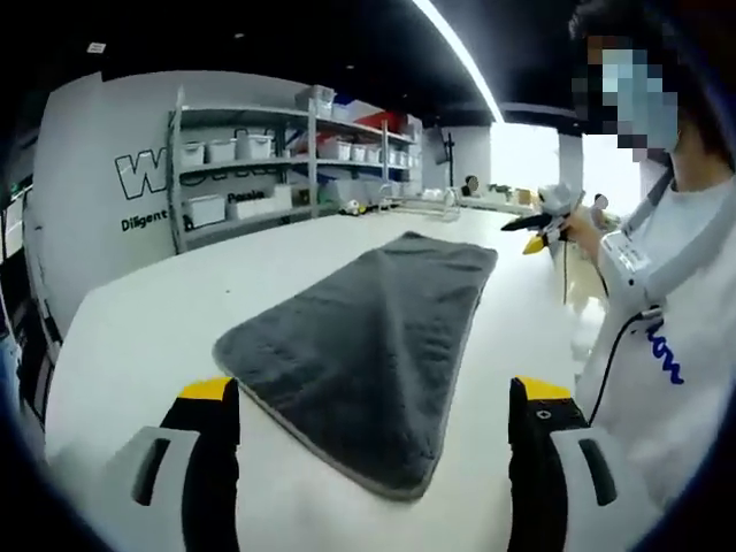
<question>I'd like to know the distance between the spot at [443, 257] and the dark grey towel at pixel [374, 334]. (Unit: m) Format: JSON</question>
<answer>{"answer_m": 0.367}</answer>
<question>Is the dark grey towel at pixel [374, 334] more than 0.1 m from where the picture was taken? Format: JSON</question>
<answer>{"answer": true}</answer>
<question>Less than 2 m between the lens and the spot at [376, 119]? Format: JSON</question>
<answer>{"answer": false}</answer>
